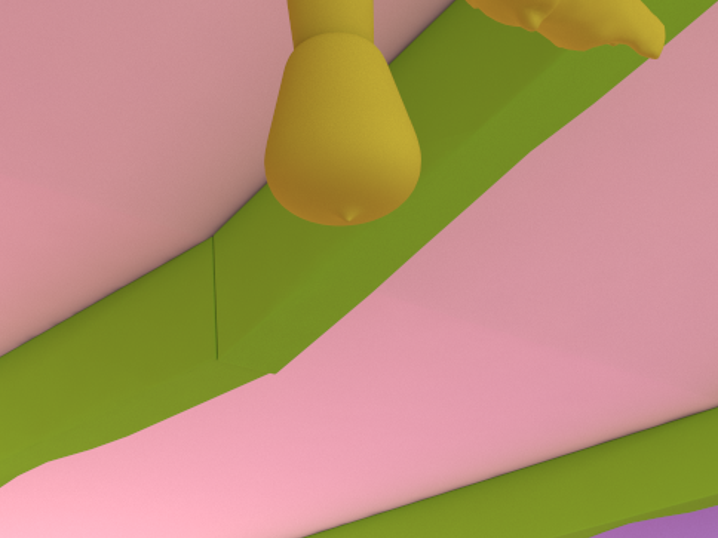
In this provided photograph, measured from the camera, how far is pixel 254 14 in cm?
225

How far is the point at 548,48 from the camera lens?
84.1 inches

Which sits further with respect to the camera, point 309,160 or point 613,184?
point 613,184

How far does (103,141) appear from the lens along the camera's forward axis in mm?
2402

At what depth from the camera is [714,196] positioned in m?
3.06

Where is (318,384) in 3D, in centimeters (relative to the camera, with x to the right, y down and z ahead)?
(-11, 32, 359)

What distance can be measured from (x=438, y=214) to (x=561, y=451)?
2.22 metres

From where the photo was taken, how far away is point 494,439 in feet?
13.8

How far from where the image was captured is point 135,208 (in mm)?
2574

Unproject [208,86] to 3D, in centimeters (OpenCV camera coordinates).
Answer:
(-27, -32, 236)

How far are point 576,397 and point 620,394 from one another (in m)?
0.13

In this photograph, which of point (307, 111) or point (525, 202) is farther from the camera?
point (525, 202)

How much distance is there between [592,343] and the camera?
3.49 m

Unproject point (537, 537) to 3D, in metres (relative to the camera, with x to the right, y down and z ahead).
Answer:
(0.61, 0.92, 4.44)

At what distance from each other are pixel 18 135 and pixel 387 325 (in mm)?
1170

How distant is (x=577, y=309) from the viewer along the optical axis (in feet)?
10.9

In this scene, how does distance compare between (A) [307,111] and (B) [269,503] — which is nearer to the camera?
(A) [307,111]

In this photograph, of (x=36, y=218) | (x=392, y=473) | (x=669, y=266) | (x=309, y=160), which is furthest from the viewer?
(x=392, y=473)

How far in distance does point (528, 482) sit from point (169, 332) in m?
2.14

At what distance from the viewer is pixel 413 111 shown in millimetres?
2337

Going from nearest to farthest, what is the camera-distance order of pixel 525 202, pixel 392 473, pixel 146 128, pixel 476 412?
pixel 146 128 < pixel 525 202 < pixel 476 412 < pixel 392 473

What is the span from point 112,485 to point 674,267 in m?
2.07

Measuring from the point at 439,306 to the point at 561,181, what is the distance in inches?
18.5
